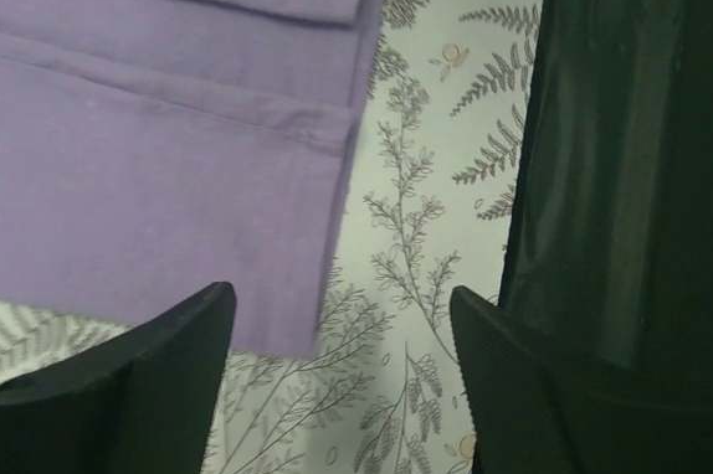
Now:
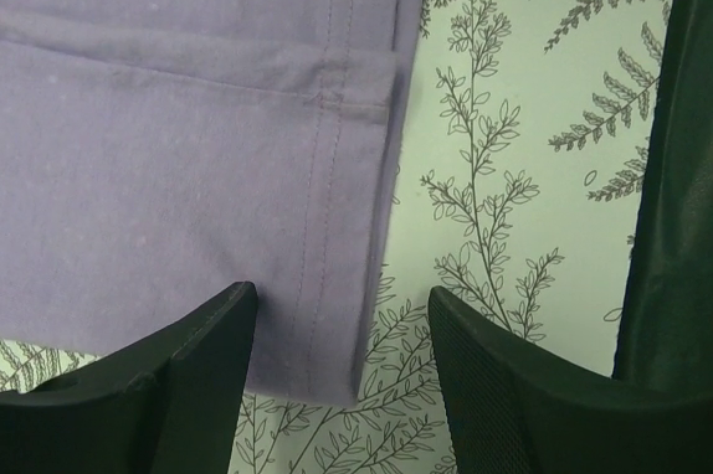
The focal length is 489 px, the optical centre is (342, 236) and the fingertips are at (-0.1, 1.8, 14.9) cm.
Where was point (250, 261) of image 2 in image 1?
[235, 248]
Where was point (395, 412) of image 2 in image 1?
[338, 370]
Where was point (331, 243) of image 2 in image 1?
[298, 239]
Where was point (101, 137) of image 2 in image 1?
[125, 149]
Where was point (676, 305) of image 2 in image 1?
[533, 295]
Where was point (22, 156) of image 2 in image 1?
[58, 160]
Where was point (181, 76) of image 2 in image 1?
[195, 110]
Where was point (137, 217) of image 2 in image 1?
[148, 211]
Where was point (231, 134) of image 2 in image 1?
[229, 155]
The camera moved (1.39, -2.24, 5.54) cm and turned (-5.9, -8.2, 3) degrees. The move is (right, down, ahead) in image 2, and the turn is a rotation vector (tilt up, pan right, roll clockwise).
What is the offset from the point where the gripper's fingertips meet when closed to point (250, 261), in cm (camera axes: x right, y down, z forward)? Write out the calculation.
Match in image 1: (235, 248)
Lens distortion: small
Without the rotation = (235, 248) rotated by (5.9, 8.2, -3) degrees = (306, 201)
Parallax in y = 201 - 261 = -60 px
Pixels from centre = 201 - 236 = -35 px
Depth = (focal length * move down - pixels from centre * move ahead) / parallax = (489 * (-2.24) - (-35) * 5.54) / (-60) = (-1095.36 - (-193.9)) / (-60) = -901.46 / (-60) = 15.0 cm
Right of the camera = (x - centre x) * depth / focal length = (250 - 342) * 15.0 / 489 = -2.8 cm
Down from the camera = (y - centre y) * depth / focal length = (261 - 236) * 15.0 / 489 = 0.8 cm
Offset = (right, down, depth) - fingertips = (-2.8, 0.8, 15.0) - (-0.1, 1.8, 14.9) = (-2.7, -1.0, 0.1) cm
Between the fingers? maybe
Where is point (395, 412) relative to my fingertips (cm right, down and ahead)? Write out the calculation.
Match in image 1: (338, 370)
Lens distortion: small
Without the rotation = (338, 370) rotated by (5.9, 8.2, -3) degrees = (413, 316)
Parallax in y = 316 - 412 = -96 px
Pixels from centre = 316 - 236 = 80 px
Depth = (focal length * move down - pixels from centre * move ahead) / parallax = (489 * (-2.24) - 80 * 5.54) / (-96) = (-1095.36 - 443.2) / (-96) = -1538.56 / (-96) = 16.0 cm
Right of the camera = (x - centre x) * depth / focal length = (395 - 342) * 16.0 / 489 = 1.7 cm
Down from the camera = (y - centre y) * depth / focal length = (412 - 236) * 16.0 / 489 = 5.8 cm
Offset = (right, down, depth) - fingertips = (1.7, 5.8, 16.0) - (-0.1, 1.8, 14.9) = (1.8, 4.0, 1.1) cm
Between the fingers? no
